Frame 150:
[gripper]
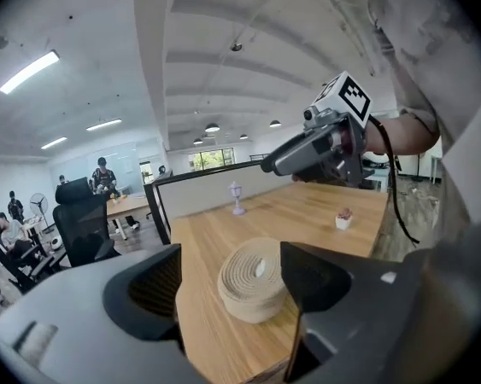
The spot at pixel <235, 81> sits 11.9 feet from the camera.
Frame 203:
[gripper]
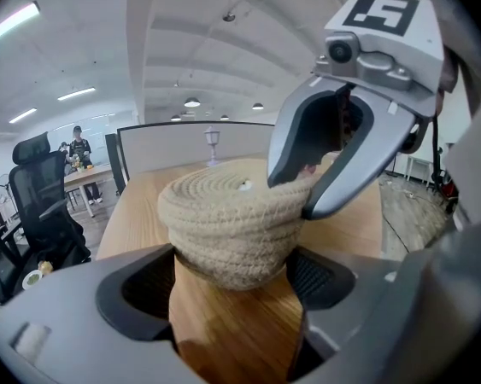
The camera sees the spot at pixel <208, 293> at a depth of 0.3 feet.
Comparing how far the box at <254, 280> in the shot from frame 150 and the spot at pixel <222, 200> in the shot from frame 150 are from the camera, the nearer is the box at <254, 280> in the shot from frame 150.
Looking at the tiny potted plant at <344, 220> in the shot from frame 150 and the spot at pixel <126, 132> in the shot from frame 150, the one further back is the spot at pixel <126, 132> in the shot from frame 150.
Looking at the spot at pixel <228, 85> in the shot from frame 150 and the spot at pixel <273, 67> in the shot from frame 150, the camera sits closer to the spot at pixel <273, 67> in the shot from frame 150.
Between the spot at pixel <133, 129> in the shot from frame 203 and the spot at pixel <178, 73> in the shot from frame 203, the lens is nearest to the spot at pixel <133, 129> in the shot from frame 203.
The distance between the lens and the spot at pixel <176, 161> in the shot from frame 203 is 2.2 feet.
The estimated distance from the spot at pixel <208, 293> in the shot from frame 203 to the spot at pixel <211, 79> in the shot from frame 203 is 20.7 feet.
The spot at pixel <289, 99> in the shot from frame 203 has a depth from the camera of 0.4 feet.
